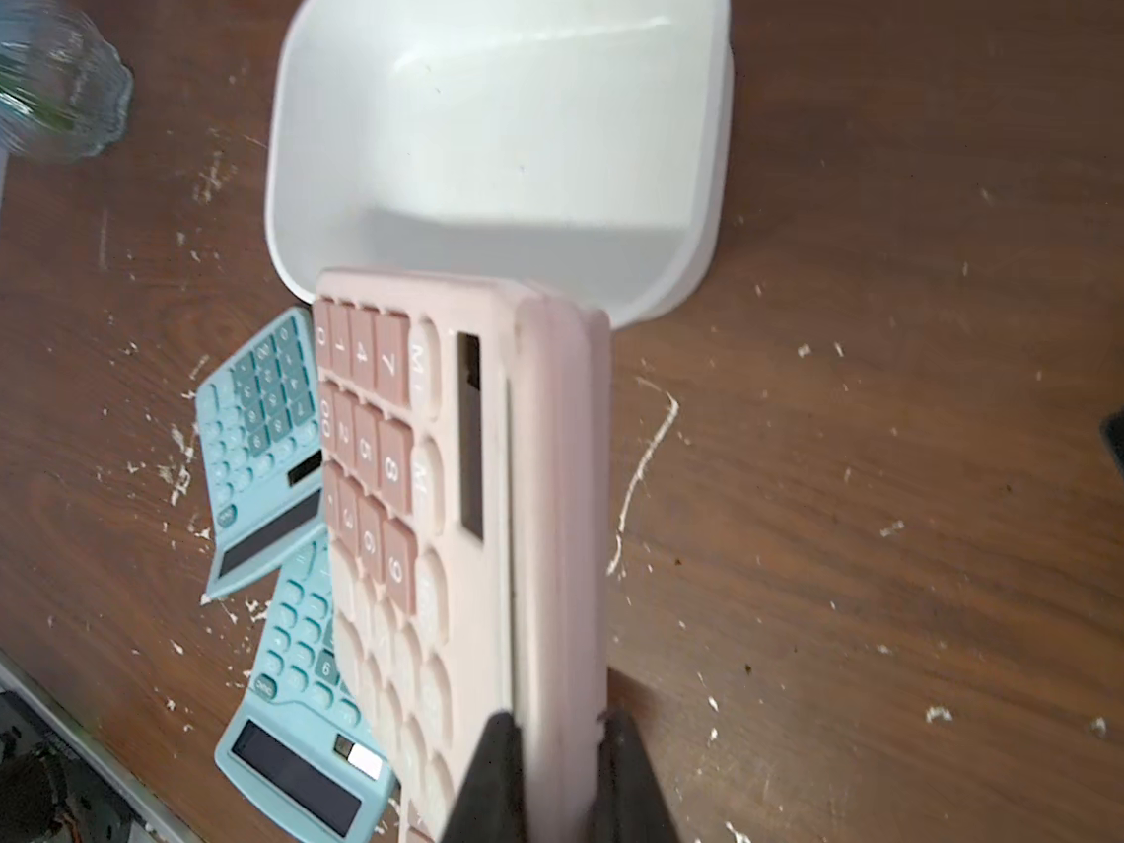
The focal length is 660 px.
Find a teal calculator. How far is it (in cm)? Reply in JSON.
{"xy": [259, 430], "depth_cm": 42.0}
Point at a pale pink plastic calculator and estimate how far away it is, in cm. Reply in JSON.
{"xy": [462, 368], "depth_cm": 9.6}
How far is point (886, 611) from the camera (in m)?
0.28
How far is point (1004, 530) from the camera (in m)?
0.26
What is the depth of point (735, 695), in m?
0.31
